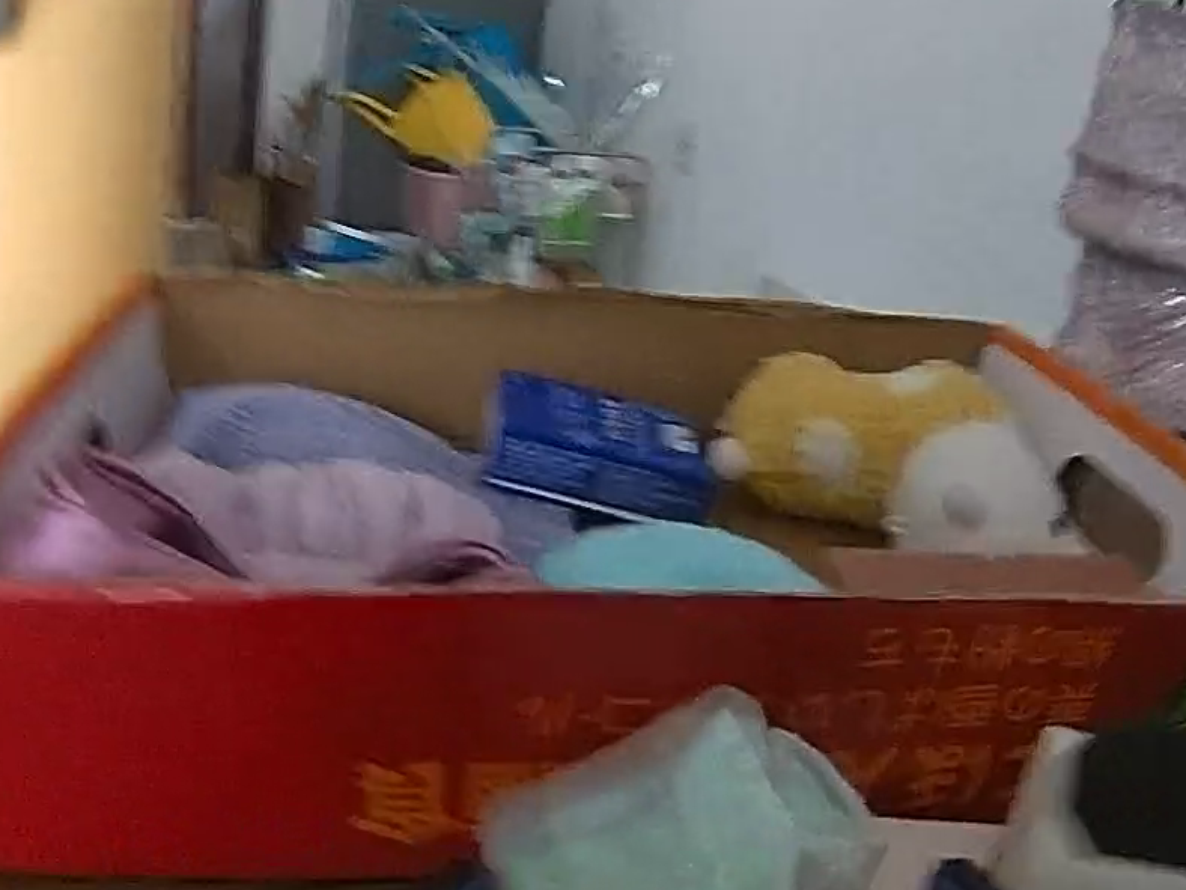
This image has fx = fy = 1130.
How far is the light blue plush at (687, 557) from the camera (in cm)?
29.4
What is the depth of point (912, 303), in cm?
125.8
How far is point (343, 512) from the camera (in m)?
0.259
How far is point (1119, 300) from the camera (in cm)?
59.3
